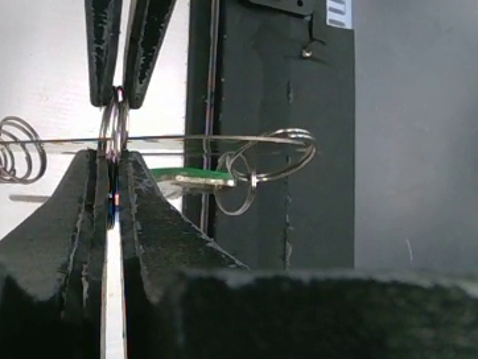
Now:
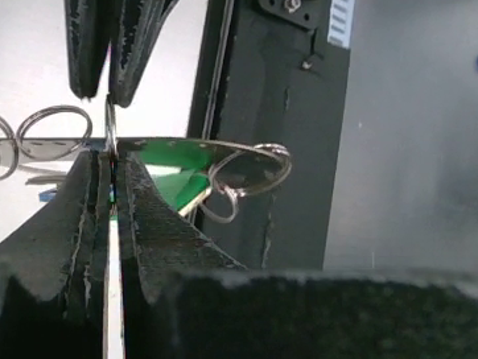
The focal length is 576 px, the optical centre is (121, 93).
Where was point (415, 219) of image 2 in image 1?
[451, 200]
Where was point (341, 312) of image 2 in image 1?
on the gripper
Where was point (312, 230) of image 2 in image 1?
[337, 227]
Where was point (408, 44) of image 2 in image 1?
[418, 14]
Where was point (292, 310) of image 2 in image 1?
on the gripper
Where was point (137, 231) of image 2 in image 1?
on the gripper
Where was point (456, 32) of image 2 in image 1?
out of view
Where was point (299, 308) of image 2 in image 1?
on the gripper
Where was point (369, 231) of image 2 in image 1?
[401, 220]
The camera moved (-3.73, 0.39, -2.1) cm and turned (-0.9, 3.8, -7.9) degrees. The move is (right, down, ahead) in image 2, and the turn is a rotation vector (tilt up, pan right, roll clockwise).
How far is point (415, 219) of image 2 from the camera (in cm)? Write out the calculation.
In image 1: (451, 200)
Lens distortion: too large to triangulate
Estimated depth ~ 55.1 cm
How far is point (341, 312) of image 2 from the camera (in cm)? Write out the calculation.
In image 1: it moves with the camera, so can't triangulate
Estimated depth ~ 3.2 cm
